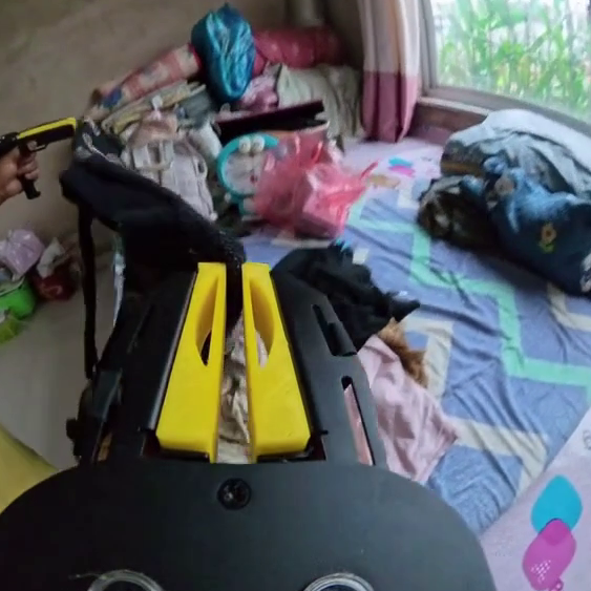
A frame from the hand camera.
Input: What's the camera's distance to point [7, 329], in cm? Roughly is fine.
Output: 154 cm
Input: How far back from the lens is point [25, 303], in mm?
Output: 1658 mm
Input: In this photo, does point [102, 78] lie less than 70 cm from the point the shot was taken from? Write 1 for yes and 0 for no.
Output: 0
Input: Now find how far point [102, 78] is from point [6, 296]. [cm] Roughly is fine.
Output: 182 cm
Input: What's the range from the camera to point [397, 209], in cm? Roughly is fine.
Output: 113 cm
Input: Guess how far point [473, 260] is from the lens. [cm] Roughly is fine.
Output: 89 cm
